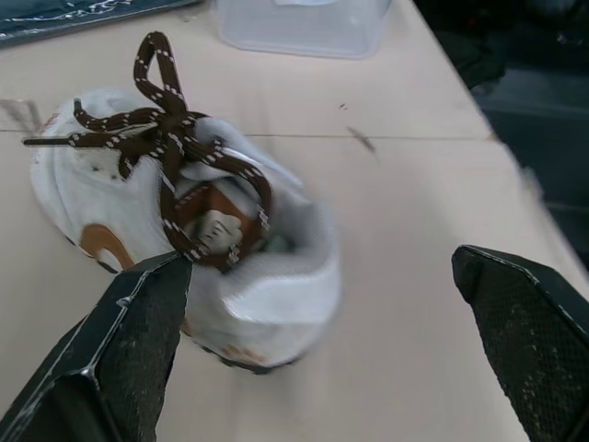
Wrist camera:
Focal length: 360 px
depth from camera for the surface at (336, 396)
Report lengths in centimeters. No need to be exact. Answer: 13 centimeters
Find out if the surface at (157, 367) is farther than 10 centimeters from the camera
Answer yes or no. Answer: no
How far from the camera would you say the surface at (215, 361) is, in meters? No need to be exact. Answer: 0.13 meters
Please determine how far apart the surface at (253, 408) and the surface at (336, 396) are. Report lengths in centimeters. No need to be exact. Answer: 3 centimeters
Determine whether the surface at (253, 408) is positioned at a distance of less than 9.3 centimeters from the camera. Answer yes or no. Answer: no
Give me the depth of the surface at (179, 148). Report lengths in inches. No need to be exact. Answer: 4 inches
